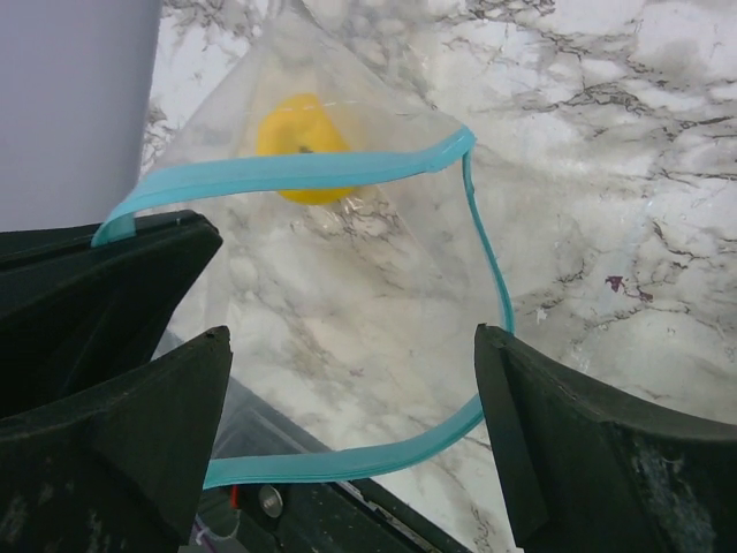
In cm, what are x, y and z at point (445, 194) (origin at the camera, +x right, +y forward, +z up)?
(5.0, 31.1, 5.9)

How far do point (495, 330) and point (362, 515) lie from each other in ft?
0.974

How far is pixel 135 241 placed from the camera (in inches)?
5.07

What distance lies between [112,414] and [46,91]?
1.822ft

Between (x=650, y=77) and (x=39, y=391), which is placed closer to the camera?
(x=39, y=391)

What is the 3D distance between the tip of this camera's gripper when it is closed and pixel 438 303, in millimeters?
178

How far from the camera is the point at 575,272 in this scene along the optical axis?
266 mm

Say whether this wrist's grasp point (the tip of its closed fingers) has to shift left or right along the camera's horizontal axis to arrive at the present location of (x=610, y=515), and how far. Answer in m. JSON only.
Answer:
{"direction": "right", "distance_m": 0.042}

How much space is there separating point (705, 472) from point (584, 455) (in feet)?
0.090

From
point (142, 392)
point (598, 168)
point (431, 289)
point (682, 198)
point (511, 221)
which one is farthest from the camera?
point (431, 289)

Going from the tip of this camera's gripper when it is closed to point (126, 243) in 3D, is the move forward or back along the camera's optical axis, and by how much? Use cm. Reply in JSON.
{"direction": "back", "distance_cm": 2.2}

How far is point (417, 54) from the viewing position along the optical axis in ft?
1.041

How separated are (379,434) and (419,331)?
0.093 m

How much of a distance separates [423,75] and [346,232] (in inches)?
5.05

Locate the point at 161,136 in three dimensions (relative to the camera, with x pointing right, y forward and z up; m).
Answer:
(-0.236, 0.502, 0.161)

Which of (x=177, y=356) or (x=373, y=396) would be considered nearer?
(x=177, y=356)

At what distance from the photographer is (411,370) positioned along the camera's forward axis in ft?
1.094

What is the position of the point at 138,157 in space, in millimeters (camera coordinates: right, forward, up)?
(-305, 585, 160)

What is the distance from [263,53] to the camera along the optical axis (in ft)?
1.323

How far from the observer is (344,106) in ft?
1.142

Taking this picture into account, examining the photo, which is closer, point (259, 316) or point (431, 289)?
point (431, 289)

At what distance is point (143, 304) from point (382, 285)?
22.1 centimetres

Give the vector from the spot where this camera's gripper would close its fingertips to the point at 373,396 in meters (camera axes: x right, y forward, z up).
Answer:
(0.007, 0.205, -0.072)

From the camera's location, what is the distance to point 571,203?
0.869 ft

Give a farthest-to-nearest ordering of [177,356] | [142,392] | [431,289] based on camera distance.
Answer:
[431,289], [177,356], [142,392]

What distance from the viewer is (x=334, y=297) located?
1.219 feet

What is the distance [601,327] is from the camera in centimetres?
26.0
